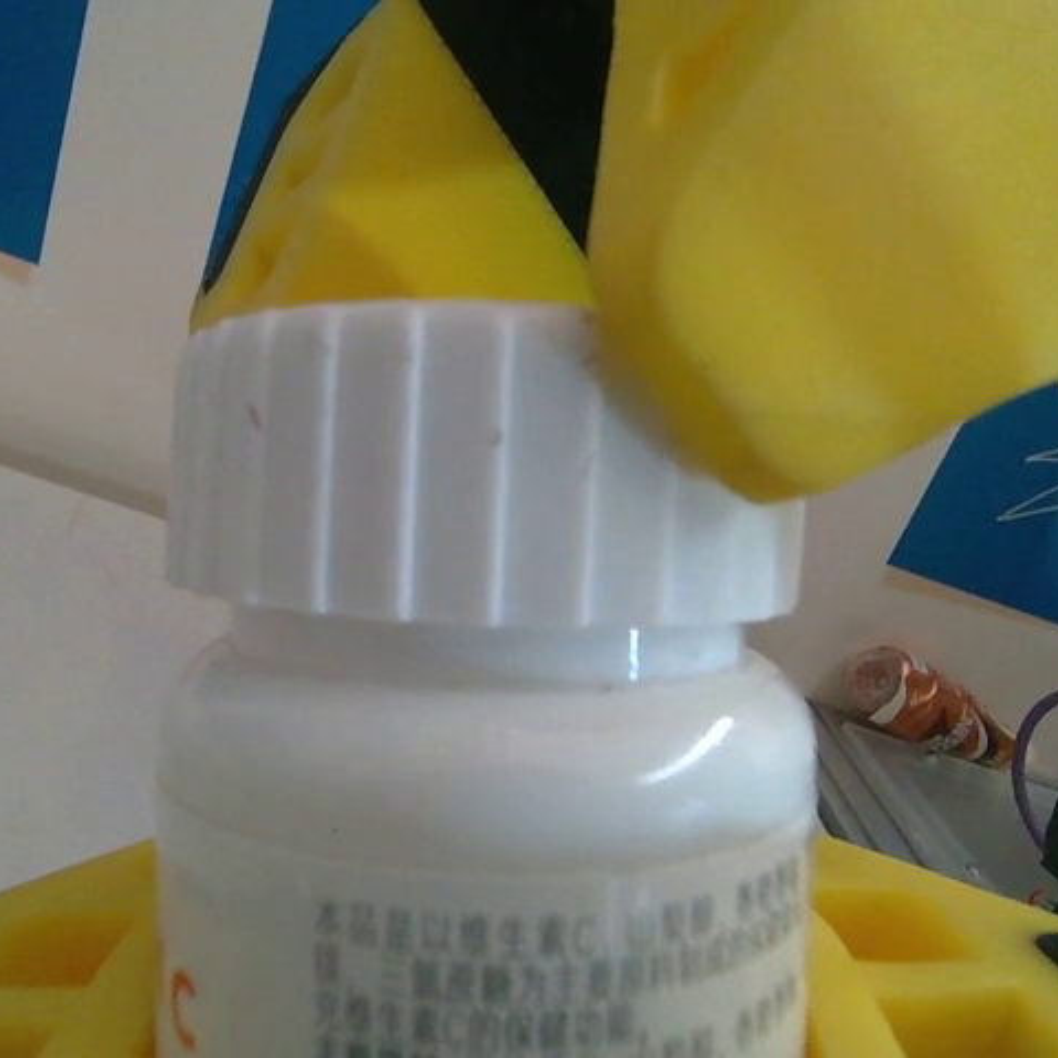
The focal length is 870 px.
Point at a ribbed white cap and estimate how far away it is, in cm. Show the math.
Location: (391, 461)
Edge pixels: (484, 303), (484, 627)
Size in pixels = 627 − 303 = 324 px
Real size ≈ 2.0 cm
Distance from the camera = focal length × real size ÷ size in pixels = 870 × 2.0 ÷ 324 = 5.4 cm
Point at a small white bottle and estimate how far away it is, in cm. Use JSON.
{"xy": [488, 770], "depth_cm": 5.4}
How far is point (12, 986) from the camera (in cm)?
6.9
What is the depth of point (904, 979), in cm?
6.5
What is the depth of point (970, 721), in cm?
65.5
